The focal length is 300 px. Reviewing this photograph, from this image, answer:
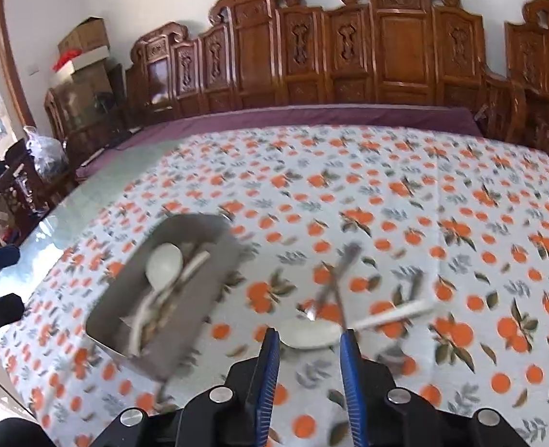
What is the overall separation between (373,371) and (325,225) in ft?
1.057

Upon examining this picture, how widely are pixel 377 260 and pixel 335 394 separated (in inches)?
6.59

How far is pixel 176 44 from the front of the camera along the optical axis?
1499 mm

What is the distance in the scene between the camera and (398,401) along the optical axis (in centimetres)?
6.5

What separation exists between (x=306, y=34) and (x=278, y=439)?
1467mm

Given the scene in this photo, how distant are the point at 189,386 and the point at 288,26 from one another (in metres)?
1.469

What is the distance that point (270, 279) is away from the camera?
0.345 metres

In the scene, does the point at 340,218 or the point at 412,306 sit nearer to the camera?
the point at 412,306

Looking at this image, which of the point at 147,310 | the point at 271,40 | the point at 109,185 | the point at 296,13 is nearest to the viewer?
the point at 147,310

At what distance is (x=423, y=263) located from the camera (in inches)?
12.27

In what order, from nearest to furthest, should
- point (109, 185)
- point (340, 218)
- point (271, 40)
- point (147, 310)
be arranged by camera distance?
point (147, 310), point (340, 218), point (109, 185), point (271, 40)

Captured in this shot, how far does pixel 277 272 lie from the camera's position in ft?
1.151

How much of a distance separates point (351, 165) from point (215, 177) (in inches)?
10.69

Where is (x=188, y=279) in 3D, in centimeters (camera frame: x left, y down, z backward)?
(11.4, 7.0, -37.2)

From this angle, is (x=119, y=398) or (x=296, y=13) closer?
(x=119, y=398)

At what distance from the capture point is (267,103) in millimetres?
1420

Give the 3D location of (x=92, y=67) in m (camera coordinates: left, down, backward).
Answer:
(1.304, -1.141, -1.594)

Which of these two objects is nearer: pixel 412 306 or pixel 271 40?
pixel 412 306

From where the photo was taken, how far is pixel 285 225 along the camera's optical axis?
421 mm

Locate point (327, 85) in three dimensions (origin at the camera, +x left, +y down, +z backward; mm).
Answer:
(-223, -643, -1250)

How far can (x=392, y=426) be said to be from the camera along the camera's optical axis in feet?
0.189

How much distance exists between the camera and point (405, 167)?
0.490 meters

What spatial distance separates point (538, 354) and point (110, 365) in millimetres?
476
